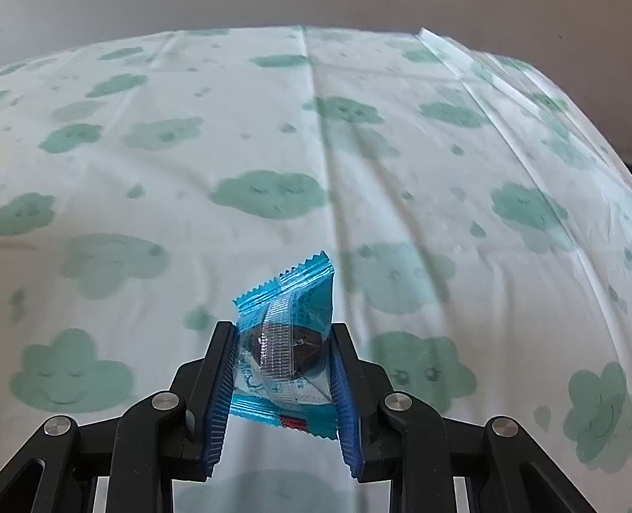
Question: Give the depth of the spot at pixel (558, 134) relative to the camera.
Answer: Approx. 306 millimeters.

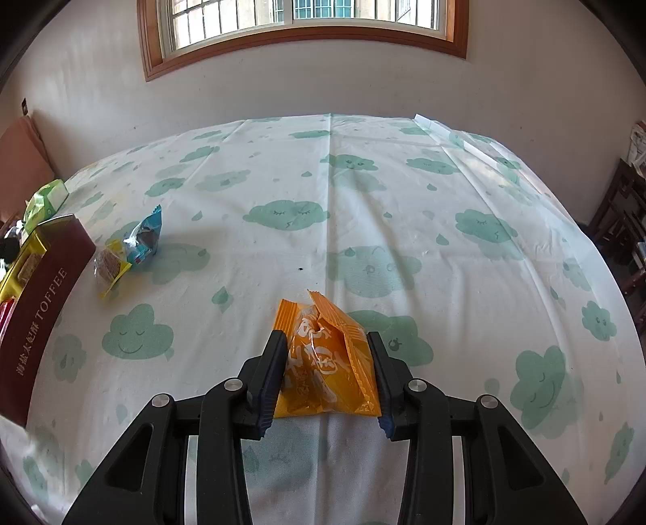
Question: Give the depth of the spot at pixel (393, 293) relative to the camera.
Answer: Approx. 151 millimeters.

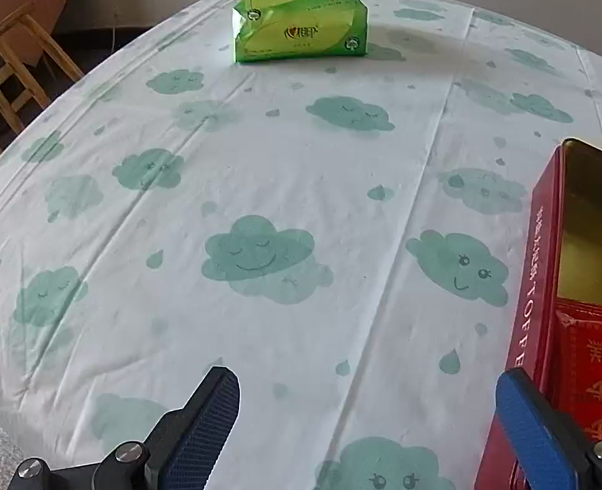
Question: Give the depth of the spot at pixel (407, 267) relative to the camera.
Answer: Approx. 216 millimeters.

